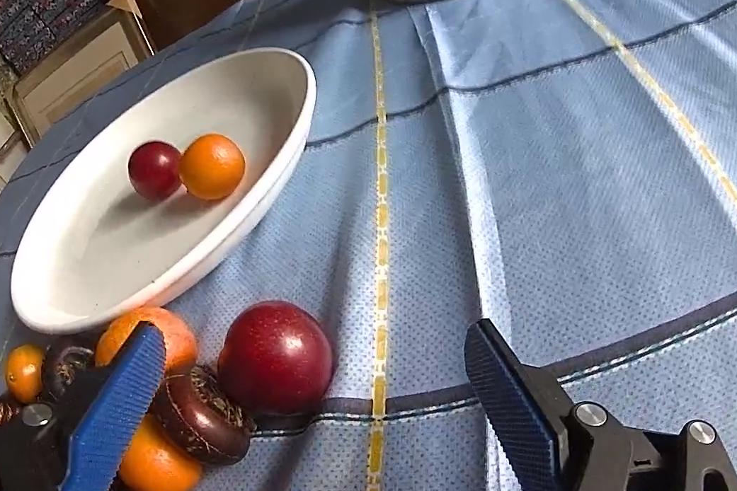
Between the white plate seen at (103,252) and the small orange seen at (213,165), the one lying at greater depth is the white plate.
